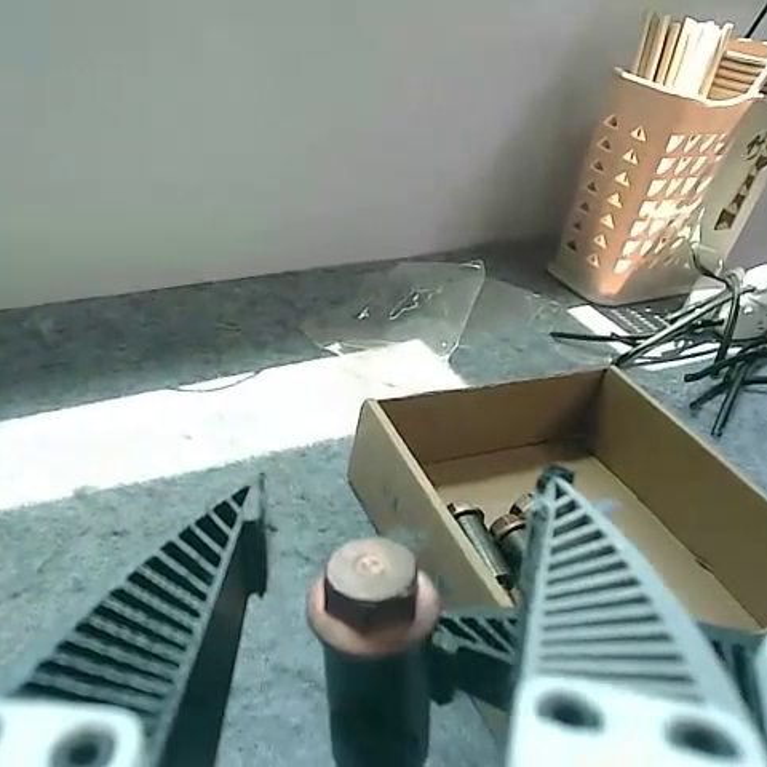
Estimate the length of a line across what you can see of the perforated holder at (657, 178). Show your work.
Real size: about 15.4 cm
Opposite edges: (609, 303), (683, 94)
Size in the image = sqrt((683 - 609)^2 + (303 - 94)^2) = 222 px
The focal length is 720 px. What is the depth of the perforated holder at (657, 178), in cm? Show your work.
Distance from the camera = focal length * real size / size in the image = 720 * 15.4 / 222 = 49.9 cm
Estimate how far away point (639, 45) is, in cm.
52.3
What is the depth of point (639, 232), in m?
0.528
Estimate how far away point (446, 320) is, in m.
0.477
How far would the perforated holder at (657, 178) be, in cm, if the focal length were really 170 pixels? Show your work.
Distance from the camera = focal length * real size / size in the image = 170 * 15.4 / 222 = 11.8 cm
